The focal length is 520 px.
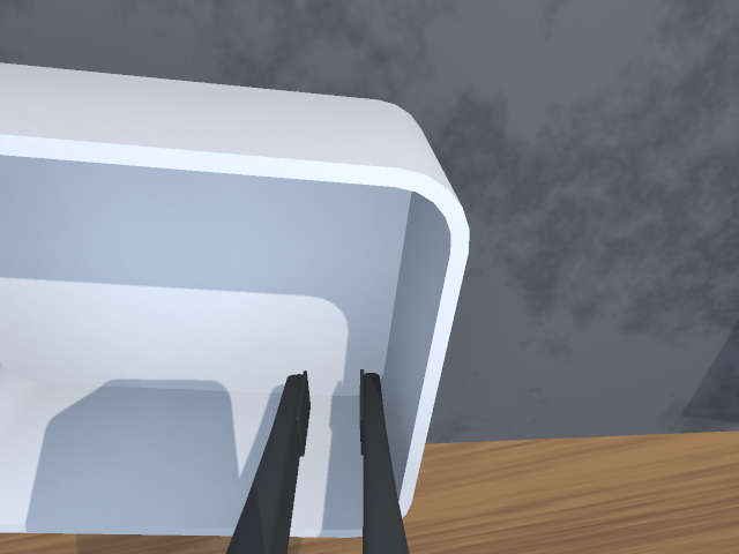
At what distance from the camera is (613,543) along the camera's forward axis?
20.0 centimetres

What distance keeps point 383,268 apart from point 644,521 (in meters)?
0.153

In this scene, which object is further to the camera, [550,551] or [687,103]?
[550,551]

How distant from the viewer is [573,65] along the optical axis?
108 mm

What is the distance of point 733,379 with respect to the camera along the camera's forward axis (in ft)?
0.513

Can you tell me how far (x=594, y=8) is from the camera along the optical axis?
0.103 meters

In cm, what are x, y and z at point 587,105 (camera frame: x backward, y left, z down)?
(-11.2, -4.7, -3.7)

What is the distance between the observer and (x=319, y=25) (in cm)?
10.2

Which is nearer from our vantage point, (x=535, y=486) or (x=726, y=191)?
(x=726, y=191)

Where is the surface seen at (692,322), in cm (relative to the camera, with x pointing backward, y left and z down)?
(-14.5, -9.0, 1.3)

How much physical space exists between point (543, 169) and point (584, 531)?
0.149m

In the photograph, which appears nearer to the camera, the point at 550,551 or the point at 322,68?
the point at 322,68

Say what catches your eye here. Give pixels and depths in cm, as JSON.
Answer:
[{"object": "tray", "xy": [210, 297], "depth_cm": 12.9}]

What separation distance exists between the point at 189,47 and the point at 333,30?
29mm

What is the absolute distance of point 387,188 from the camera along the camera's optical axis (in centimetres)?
11.6

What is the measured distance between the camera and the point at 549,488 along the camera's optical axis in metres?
0.181

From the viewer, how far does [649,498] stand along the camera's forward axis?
0.187 meters

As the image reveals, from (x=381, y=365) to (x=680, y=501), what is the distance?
133 mm
